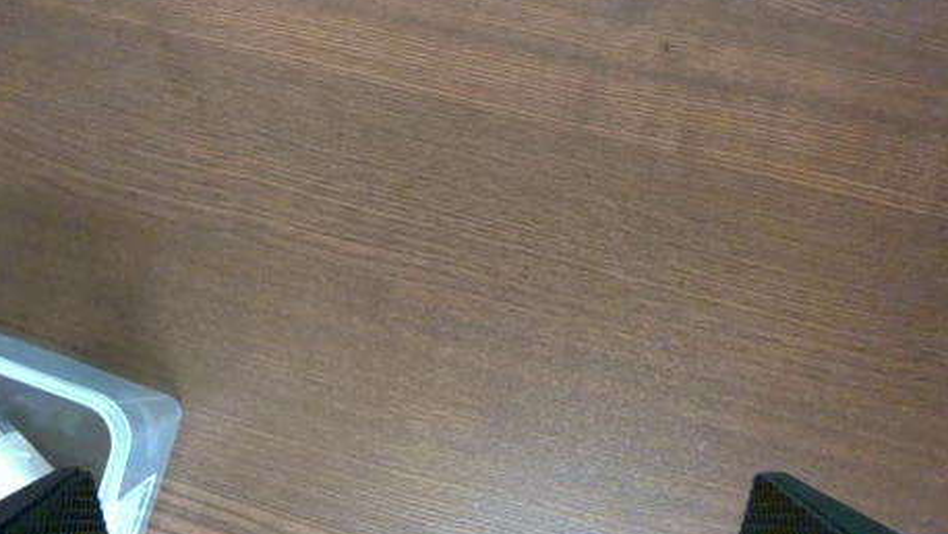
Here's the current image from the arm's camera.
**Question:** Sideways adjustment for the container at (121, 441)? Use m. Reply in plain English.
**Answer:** It's 0.118 m to the left.

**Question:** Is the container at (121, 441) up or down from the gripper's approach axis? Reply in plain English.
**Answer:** The gripper should go down.

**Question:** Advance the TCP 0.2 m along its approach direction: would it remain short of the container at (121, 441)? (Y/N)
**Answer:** N

